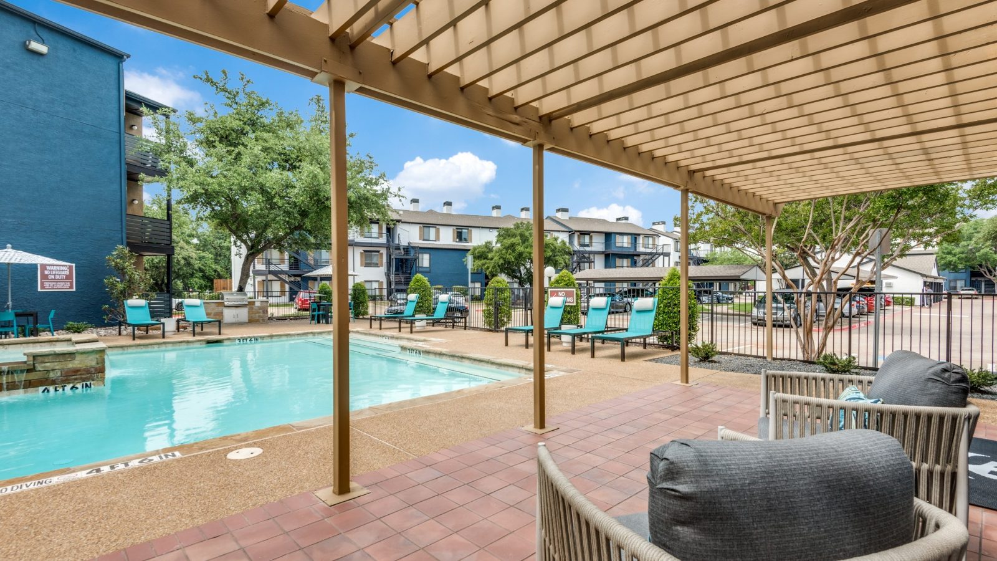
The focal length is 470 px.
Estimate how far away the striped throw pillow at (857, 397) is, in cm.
246.3
